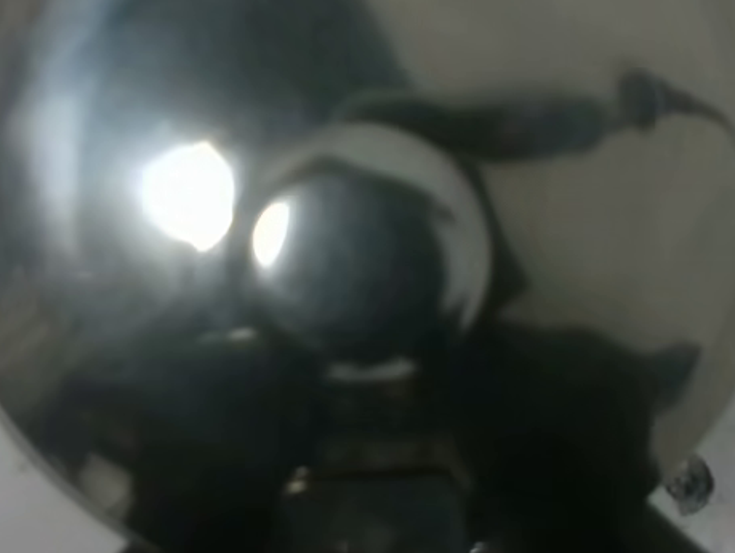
Seen from the camera, the spot at 24,502 lies at a depth of 187 millimetres.
Relative to the camera, the spot at 674,464 sits at a depth of 180 millimetres.
The image puts the spot at 711,492 at a depth of 183 millimetres.
